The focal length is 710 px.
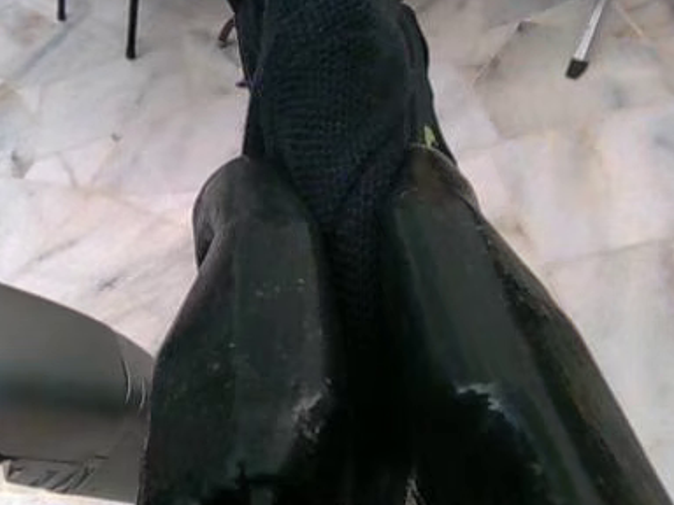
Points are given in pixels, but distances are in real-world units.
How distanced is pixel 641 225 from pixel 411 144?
3.202 ft

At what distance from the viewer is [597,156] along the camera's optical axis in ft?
3.487

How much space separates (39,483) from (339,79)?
0.331 m

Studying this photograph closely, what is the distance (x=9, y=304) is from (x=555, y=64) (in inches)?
42.78

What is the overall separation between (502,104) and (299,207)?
117.1 cm

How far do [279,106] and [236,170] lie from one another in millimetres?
11

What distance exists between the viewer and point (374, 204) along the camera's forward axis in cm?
7.6

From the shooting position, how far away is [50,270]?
118.8 centimetres

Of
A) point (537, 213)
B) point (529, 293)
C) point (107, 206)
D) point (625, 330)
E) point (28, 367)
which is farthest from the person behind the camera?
point (107, 206)

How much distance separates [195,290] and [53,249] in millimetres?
1256

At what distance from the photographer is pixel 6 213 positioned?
4.340ft

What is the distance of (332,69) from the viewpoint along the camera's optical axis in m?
0.083

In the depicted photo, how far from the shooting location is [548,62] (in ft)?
3.992

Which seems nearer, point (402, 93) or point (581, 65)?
point (402, 93)

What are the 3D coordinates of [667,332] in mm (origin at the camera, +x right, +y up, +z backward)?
(390, -94, -882)

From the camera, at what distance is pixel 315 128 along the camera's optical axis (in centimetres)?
8.1

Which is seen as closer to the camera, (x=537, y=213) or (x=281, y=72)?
(x=281, y=72)

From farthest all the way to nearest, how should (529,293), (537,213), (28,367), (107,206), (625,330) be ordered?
(107,206)
(537,213)
(625,330)
(28,367)
(529,293)

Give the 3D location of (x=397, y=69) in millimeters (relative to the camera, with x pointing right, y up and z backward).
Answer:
(7, 22, -85)

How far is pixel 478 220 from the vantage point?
72 mm

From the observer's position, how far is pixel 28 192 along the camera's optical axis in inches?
52.91

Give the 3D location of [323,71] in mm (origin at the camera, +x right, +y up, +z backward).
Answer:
(-2, 22, -83)

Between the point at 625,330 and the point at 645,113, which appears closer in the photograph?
the point at 625,330
